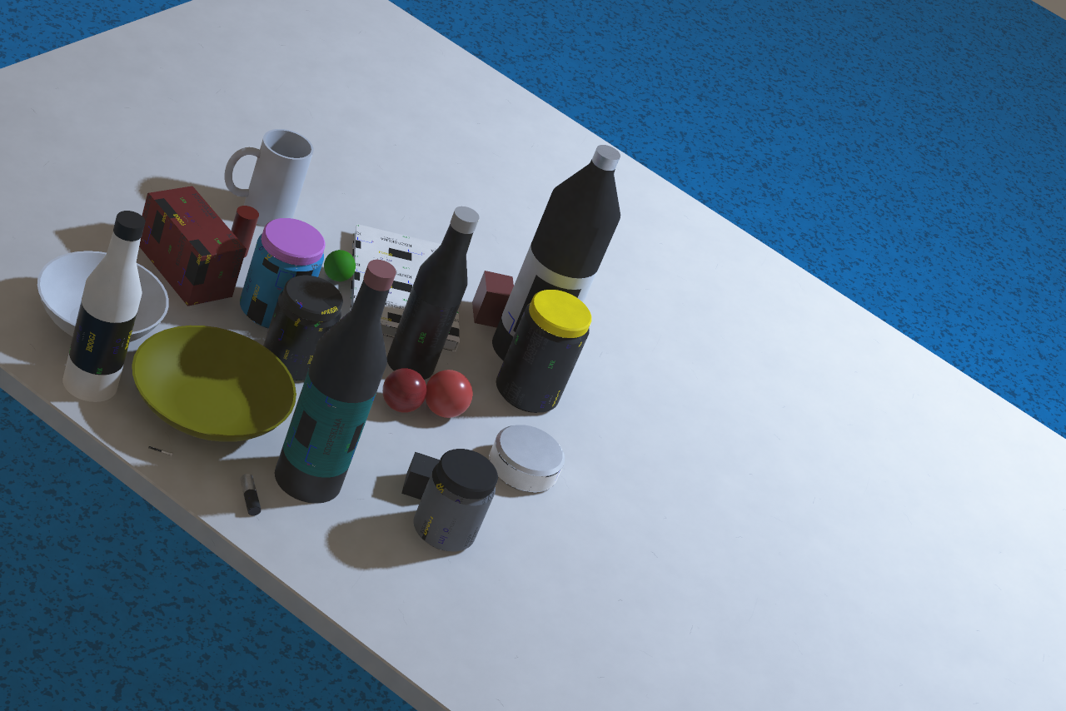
<question>is pixel (1018, 23) nearer to camera compared to the bowl seen at (213, 383)
Answer yes or no.</question>
<answer>No.</answer>
<question>Distance of the ball seen at (404, 390) from the lens?</question>
<answer>7.3 feet or so.</answer>
<question>Range to pixel (470, 512)?</question>
<answer>Pixel (470, 512) sits about 6.8 feet away.</answer>
<question>Which would the camera see as farther away: pixel (905, 278) or pixel (652, 668)?</question>
<answer>Pixel (905, 278), I'd say.</answer>
<question>Report the depth value at the can seen at (526, 458).</question>
<answer>Its depth is about 7.3 feet.</answer>
